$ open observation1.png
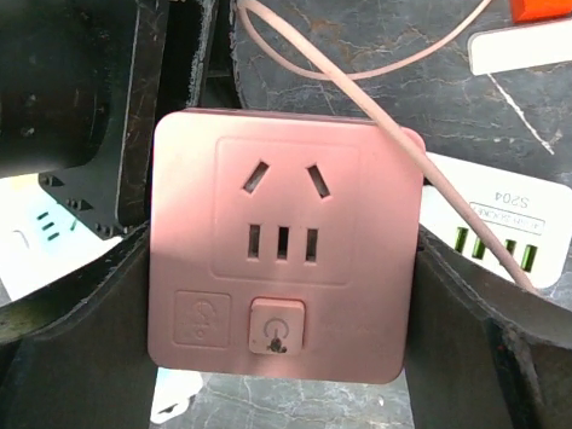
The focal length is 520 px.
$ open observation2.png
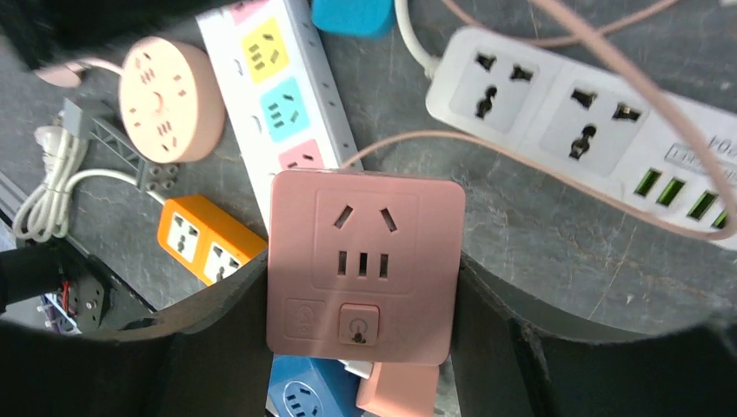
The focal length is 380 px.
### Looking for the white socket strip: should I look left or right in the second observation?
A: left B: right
B

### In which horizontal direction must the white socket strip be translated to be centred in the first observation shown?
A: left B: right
A

